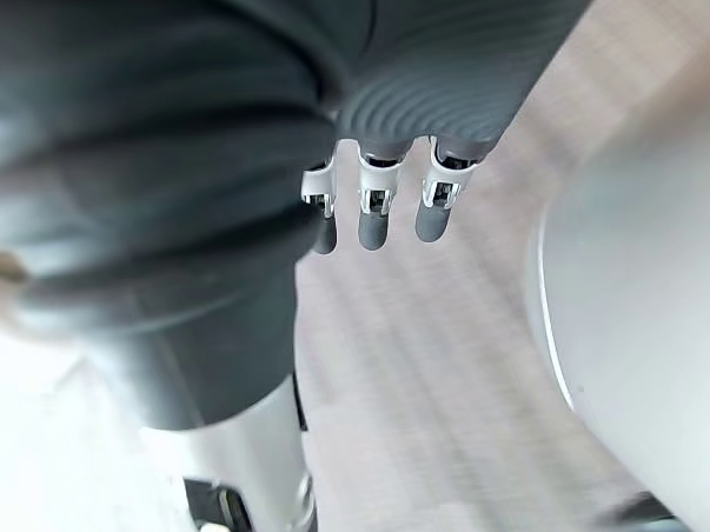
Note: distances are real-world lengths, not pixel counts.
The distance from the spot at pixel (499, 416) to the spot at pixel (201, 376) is 577 millimetres.
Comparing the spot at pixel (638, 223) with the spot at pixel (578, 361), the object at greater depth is the spot at pixel (578, 361).
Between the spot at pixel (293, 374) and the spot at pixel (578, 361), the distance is 227 millimetres.
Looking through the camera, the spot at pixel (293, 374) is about 74 millimetres away.
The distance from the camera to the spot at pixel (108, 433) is 951 millimetres.
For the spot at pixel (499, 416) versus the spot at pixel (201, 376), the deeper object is the spot at pixel (499, 416).
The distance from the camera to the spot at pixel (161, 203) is 49 millimetres.
